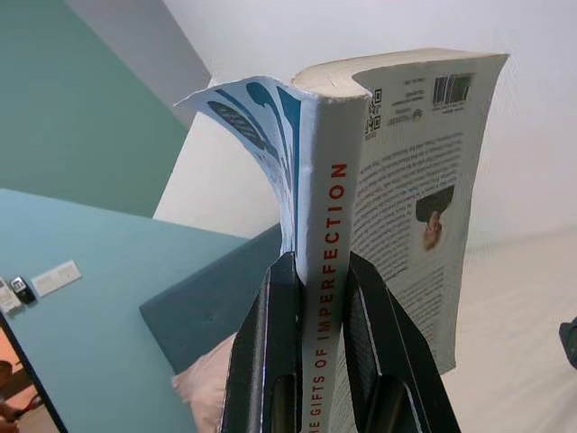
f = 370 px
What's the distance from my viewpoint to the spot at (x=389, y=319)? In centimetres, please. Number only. 7.6
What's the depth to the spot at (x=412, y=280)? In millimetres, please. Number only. 178
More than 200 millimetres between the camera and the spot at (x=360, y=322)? nope
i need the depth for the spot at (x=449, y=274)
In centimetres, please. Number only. 19.8
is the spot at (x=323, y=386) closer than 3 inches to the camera nope
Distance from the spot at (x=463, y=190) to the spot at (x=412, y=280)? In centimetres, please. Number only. 5.1
